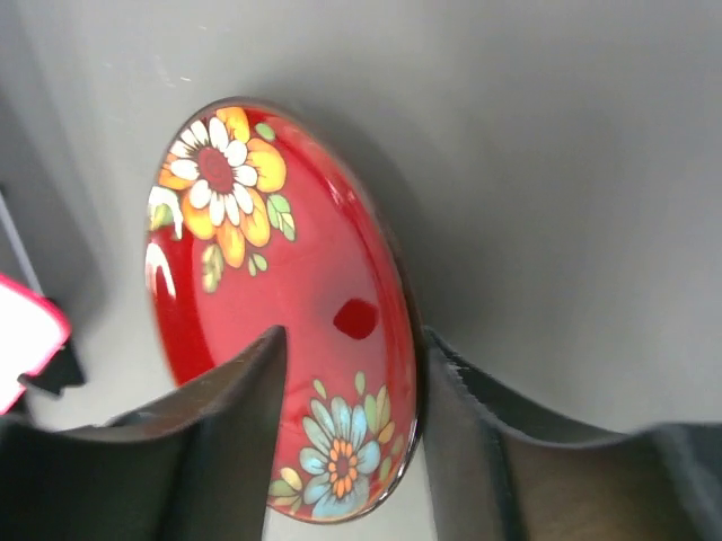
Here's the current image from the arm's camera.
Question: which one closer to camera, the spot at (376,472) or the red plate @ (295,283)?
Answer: the spot at (376,472)

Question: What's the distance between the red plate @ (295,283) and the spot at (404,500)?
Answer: 0.092 meters

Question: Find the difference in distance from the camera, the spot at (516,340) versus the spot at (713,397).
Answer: 0.025 meters

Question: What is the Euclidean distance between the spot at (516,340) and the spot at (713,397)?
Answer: 0.047 meters

